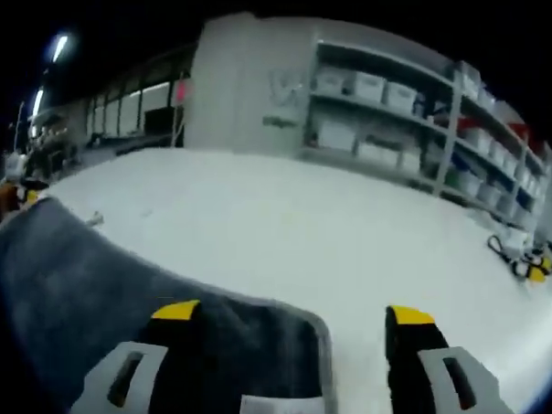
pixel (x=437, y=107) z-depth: 161.5 centimetres
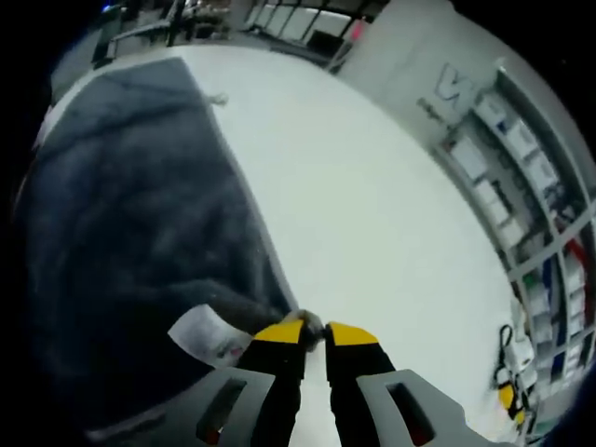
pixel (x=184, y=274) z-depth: 12.0 centimetres
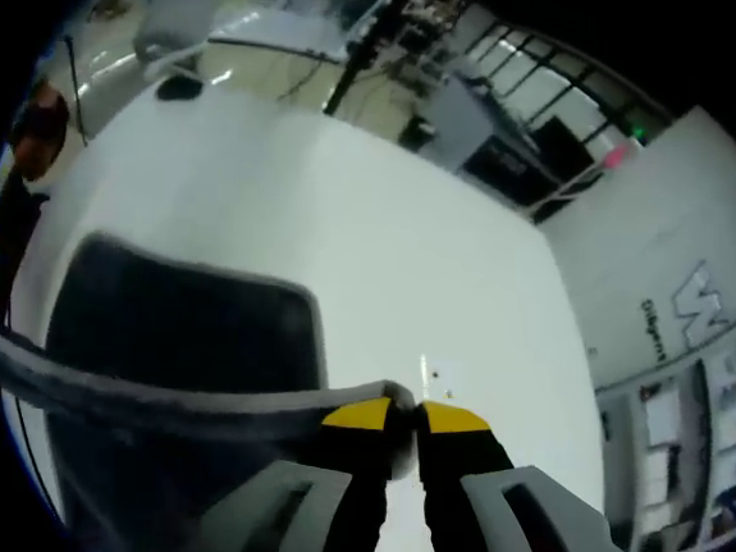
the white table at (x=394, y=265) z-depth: 37.3 centimetres
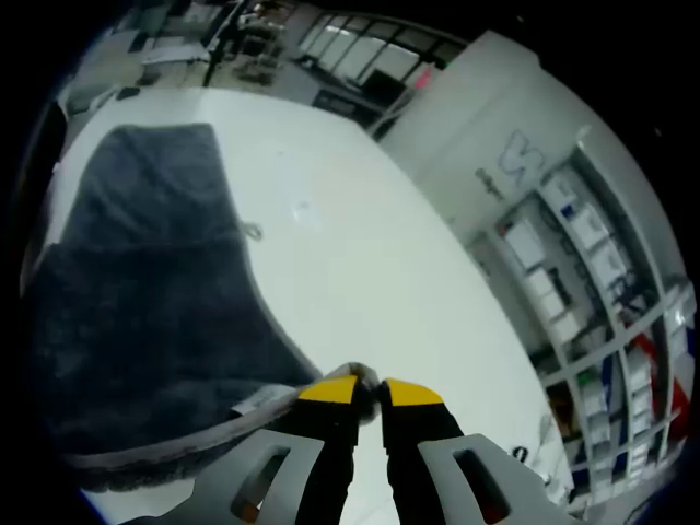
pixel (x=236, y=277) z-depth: 26.4 centimetres
